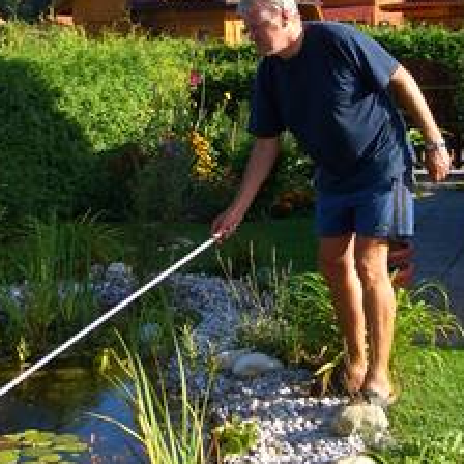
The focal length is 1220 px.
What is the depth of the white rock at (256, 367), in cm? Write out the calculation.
Opposite edges: (230, 368), (281, 363)
True size ≈ 24.4 cm
Apparent size = sqrt((281 - 230)^2 + (368 - 363)^2) = 51 px
Distance = focal length * true size / apparent size = 1220 * 24.4 / 51 = 583.7 cm
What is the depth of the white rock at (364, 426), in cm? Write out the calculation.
Opposite edges: (332, 424), (389, 424)
True size ≈ 22.8 cm
Apparent size = 389 - 332 = 57 px
Distance = focal length * true size / apparent size = 1220 * 22.8 / 57 = 488.0 cm
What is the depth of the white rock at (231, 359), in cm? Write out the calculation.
Opposite edges: (219, 368), (243, 349)
True size ≈ 14.9 cm
Apparent size = sqrt((243 - 219)^2 + (368 - 349)^2) = 31 px
Distance = focal length * true size / apparent size = 1220 * 14.9 / 31 = 586.4 cm
